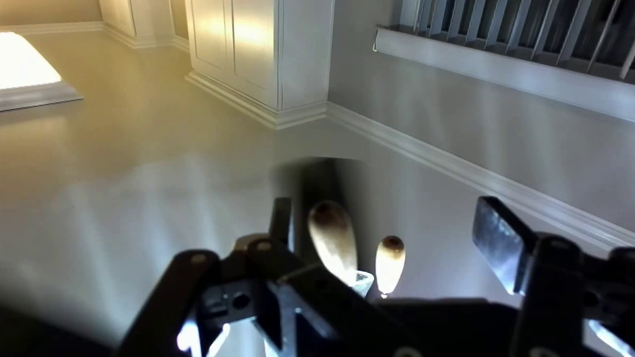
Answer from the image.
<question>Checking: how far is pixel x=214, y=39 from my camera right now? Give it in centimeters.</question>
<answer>187.5 centimeters from the camera.</answer>
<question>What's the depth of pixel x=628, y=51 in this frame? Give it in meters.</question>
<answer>Maybe 1.087 meters.</answer>
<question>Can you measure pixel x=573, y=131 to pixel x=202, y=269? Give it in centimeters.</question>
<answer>That's roughly 128.0 centimeters.</answer>
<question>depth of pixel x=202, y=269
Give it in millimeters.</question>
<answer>Somewhere near 106 millimeters.</answer>
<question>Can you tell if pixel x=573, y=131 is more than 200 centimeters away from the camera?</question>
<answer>no</answer>
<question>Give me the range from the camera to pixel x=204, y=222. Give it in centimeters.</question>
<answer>About 104.8 centimeters from the camera.</answer>
